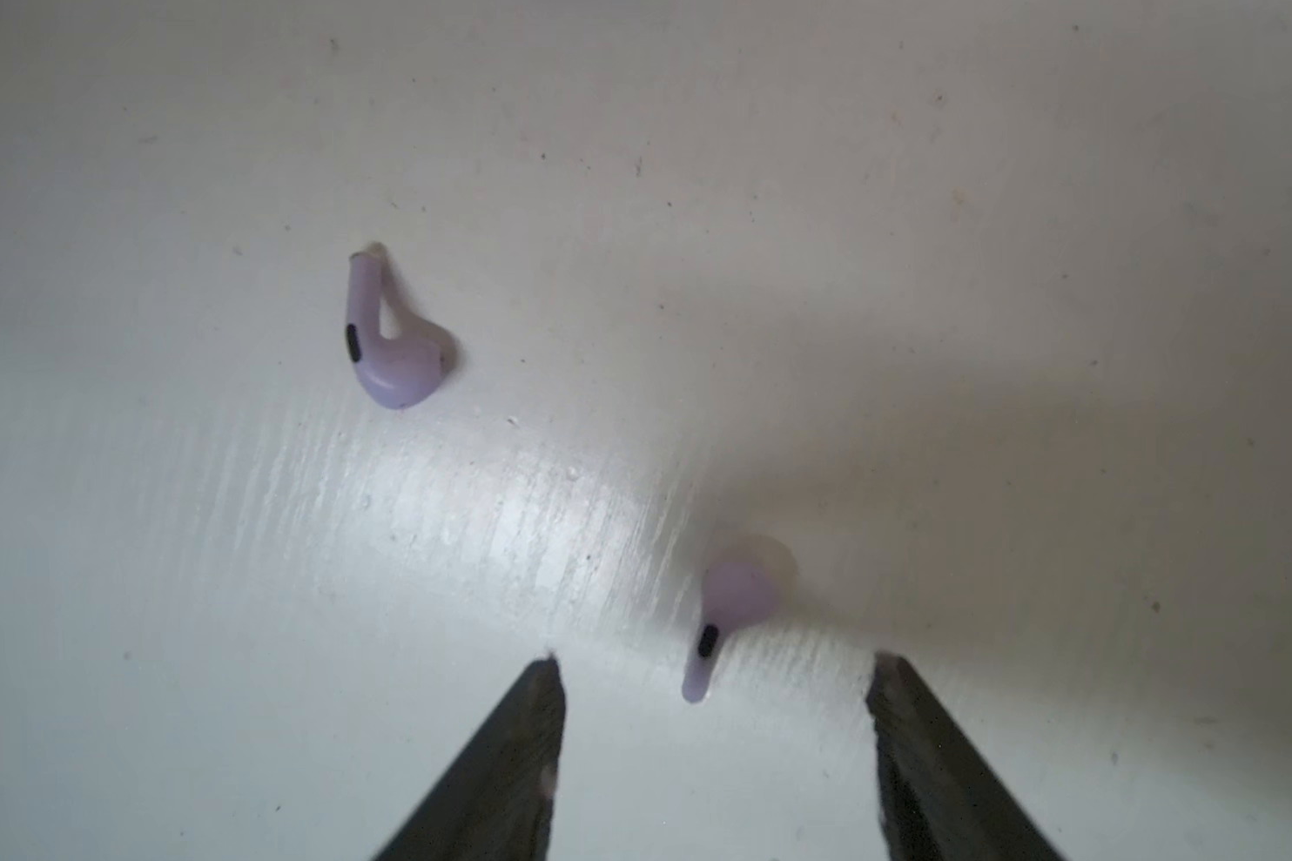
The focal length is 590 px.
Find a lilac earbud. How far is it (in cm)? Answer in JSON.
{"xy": [396, 365], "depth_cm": 12.0}
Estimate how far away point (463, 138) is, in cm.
12.7
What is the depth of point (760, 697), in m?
0.13
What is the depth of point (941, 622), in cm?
13.0
